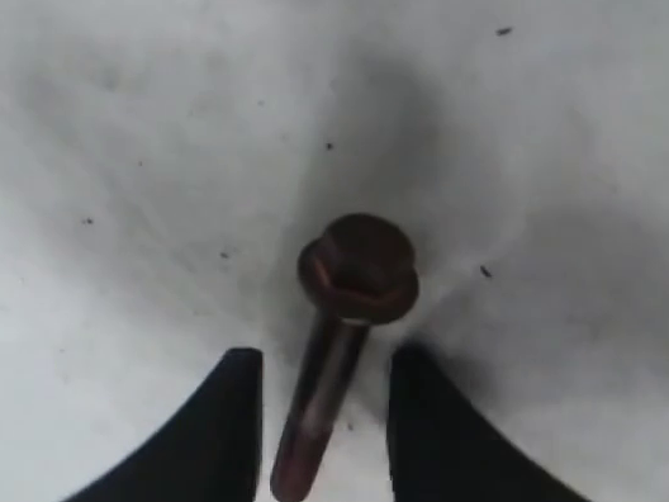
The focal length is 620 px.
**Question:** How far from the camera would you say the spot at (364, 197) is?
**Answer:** about 103 mm

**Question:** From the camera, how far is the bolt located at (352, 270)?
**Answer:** about 97 mm

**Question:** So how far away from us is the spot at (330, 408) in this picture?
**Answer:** about 119 mm

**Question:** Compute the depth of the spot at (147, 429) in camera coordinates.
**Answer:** about 152 mm

